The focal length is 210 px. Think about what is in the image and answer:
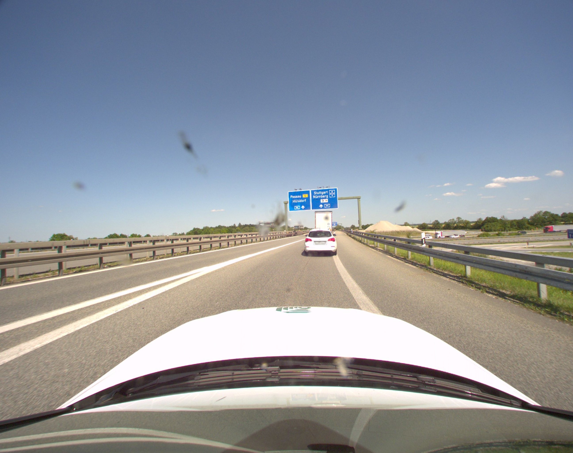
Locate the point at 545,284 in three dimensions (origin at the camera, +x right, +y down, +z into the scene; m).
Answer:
(4.93, 1.13, 4.15)

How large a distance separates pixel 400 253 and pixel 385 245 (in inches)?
86.7

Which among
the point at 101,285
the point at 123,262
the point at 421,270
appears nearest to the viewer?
the point at 101,285

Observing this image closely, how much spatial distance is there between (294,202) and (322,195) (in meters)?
5.79

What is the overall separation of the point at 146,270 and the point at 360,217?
126 feet

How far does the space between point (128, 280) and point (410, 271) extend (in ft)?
29.1

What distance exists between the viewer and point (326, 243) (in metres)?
10.6

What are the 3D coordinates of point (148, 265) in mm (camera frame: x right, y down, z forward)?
(-5928, 1681, 8968)

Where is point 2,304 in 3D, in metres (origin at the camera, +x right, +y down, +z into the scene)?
(-5.90, 1.61, 4.39)

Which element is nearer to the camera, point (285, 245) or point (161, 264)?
point (161, 264)

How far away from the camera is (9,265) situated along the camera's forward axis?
6356mm

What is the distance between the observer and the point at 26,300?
463cm

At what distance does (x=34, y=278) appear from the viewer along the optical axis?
25.3 ft

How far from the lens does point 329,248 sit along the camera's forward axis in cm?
1052

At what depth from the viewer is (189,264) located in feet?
29.9

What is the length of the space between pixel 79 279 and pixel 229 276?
470 centimetres

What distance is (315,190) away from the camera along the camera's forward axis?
141ft

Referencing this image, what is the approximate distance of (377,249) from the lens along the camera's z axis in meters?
14.8

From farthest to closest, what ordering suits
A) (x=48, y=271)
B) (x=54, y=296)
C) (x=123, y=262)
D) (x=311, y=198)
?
(x=311, y=198), (x=123, y=262), (x=48, y=271), (x=54, y=296)

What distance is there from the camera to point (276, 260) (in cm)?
1015

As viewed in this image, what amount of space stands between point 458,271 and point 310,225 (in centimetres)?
2507

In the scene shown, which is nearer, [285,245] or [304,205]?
[285,245]
